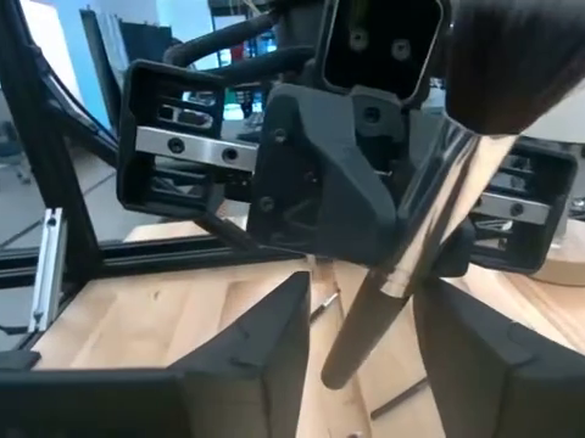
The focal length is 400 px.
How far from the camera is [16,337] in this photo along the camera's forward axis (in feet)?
1.555

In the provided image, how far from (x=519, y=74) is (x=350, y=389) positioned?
32.2 centimetres

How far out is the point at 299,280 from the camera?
97mm

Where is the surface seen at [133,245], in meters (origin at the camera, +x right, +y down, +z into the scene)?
(-0.229, 0.038, 0.597)

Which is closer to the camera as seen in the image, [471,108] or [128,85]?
[471,108]

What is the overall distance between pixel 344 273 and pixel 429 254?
42.4 cm

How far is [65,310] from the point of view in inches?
19.51

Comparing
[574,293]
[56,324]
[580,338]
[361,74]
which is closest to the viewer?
[361,74]

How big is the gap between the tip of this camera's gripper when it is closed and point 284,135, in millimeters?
60

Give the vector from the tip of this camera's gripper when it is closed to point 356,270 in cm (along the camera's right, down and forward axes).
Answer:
(6.3, 4.8, 39.9)

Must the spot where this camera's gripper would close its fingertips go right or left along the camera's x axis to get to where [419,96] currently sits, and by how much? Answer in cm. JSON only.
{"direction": "right", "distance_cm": 3.7}

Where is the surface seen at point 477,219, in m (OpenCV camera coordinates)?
(0.086, 0.000, 0.176)

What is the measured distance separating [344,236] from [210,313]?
38.8 cm

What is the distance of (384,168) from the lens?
159 millimetres

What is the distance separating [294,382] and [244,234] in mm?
481

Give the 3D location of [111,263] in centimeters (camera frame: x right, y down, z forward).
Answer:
(-24.5, 6.1, 56.3)

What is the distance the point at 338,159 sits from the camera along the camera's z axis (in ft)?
0.347

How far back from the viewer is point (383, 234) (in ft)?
0.289

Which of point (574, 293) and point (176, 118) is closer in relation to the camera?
point (176, 118)

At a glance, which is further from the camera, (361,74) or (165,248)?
(165,248)

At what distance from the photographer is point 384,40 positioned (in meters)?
0.164

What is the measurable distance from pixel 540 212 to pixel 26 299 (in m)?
0.599

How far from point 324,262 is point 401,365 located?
0.209 meters

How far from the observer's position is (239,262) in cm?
55.6

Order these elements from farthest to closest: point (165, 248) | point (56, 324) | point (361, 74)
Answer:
1. point (165, 248)
2. point (56, 324)
3. point (361, 74)

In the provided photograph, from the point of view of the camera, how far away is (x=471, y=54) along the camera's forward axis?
6.2 cm

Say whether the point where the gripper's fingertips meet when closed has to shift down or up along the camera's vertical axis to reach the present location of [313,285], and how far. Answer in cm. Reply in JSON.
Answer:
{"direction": "down", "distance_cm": 6.3}
